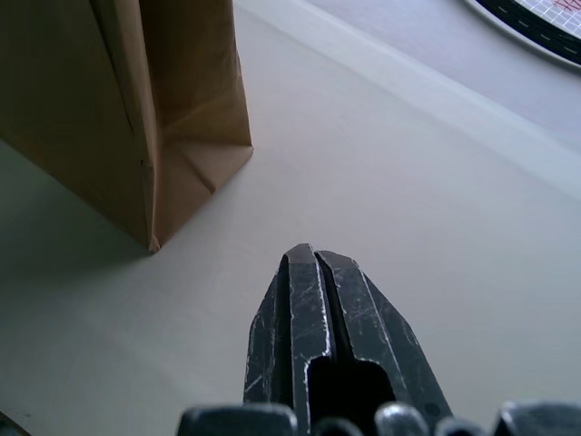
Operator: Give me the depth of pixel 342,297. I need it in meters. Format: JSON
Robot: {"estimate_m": 0.069}
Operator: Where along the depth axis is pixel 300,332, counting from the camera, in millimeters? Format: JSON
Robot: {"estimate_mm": 61}
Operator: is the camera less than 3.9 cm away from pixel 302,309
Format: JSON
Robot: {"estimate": false}
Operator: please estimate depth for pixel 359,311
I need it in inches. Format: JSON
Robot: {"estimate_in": 2.6}
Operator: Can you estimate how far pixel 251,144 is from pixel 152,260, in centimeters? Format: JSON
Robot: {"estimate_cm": 9.1}
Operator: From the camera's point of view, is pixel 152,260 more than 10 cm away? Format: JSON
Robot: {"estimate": true}
